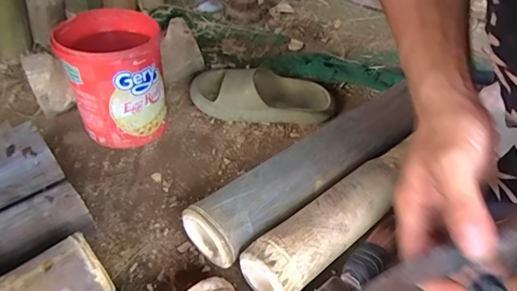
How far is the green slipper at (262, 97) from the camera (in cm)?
68.3
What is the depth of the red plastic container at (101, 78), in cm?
59.7
